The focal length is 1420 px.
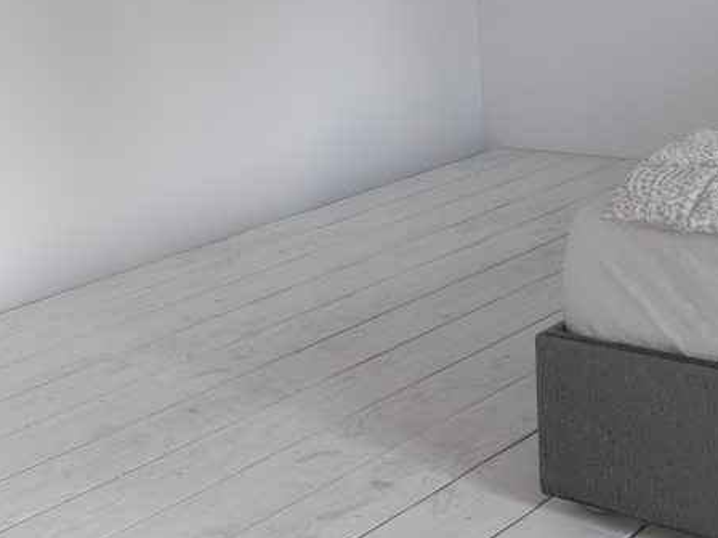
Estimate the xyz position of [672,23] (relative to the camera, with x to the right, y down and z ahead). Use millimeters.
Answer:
(1038, -822, 4842)

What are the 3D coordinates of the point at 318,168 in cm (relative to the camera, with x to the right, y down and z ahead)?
(-14, -33, 470)

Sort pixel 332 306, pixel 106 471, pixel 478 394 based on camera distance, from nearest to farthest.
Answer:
pixel 106 471 → pixel 478 394 → pixel 332 306

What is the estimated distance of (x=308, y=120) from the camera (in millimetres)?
4628

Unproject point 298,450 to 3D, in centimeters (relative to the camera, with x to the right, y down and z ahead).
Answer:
(-12, 35, 273)

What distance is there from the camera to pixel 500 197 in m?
4.62

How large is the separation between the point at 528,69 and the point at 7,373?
2.65 meters

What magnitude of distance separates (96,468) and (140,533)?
0.31m

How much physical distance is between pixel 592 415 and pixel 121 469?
35.3 inches

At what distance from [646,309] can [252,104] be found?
7.84ft

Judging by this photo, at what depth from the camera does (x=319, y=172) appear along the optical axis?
4.71 meters

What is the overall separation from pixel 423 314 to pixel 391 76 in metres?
1.64

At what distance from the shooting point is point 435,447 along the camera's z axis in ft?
8.91

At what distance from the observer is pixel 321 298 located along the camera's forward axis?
3.66 metres

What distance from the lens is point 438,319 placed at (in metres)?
3.45

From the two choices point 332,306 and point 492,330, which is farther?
point 332,306

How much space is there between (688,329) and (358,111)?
274 cm

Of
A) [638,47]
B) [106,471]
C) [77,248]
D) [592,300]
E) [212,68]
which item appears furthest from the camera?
[638,47]

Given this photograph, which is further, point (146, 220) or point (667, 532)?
point (146, 220)

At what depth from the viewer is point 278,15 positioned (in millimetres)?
4444

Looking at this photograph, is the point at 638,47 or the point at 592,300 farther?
the point at 638,47

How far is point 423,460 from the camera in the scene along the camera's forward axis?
2.66 m

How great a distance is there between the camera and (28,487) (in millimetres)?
2611
